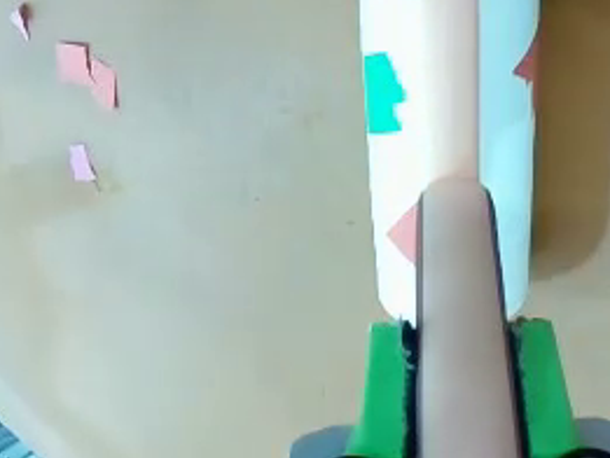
Is the surface at (578, 335) less than 11 cm from the camera?

no

Is the gap between the camera and the surface at (566, 178) smaller than 50 cm?

yes

Work out how far the surface at (545, 108) is from the camera's viewpoint.

24.0 cm

